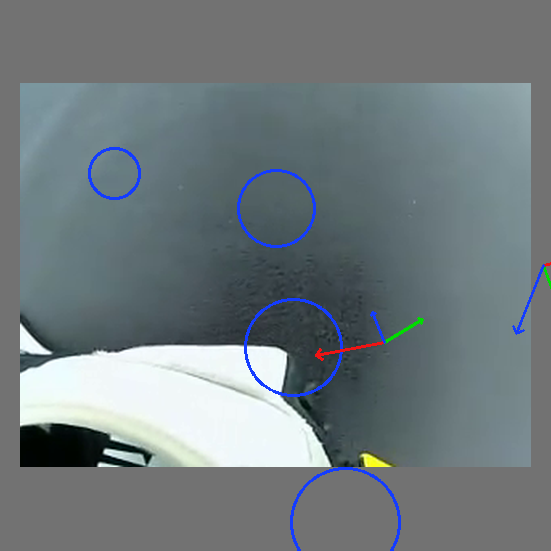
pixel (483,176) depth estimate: 17.1 cm
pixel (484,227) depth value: 16.5 cm
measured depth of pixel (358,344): 15.2 cm
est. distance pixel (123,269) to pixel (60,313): 4.3 cm
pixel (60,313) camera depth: 15.2 cm
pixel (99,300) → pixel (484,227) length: 20.9 cm
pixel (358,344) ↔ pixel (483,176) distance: 12.8 cm
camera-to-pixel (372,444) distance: 14.3 cm
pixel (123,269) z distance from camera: 15.6 cm
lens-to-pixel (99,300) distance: 15.3 cm
